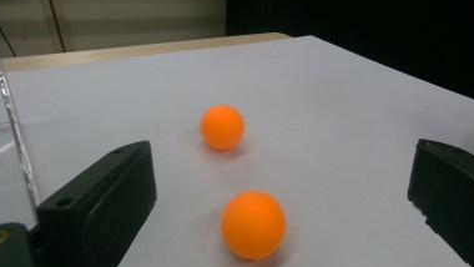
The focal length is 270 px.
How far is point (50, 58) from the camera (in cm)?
39.2
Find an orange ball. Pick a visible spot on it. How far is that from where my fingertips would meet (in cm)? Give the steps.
Where the fingertips would meet: pixel (277, 151), depth ~ 11.4 cm
Orange ball: pixel (253, 217), depth ~ 15.2 cm
Ahead = object depth - fingertip depth = 15.2 - 11.4 = 3.8 cm
Right of the fingertips ~ -1.0 cm
Down from the fingertips ~ 4.0 cm
Distance = sqrt(ahead**2 + right**2 + down**2) = sqrt(3.8**2 + (-1.0)**2 + 4.0**2) = 5.6 cm
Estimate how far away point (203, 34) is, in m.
1.752
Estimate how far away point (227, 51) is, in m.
0.470
